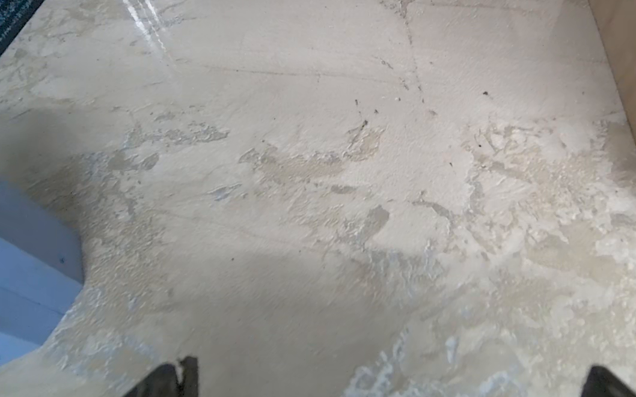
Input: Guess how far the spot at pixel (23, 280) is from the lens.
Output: ~16.7 centimeters
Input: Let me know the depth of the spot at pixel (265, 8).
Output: ~27.2 centimeters
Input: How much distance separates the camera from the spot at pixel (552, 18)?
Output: ~22.9 centimeters
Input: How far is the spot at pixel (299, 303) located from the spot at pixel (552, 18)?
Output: ~22.2 centimeters
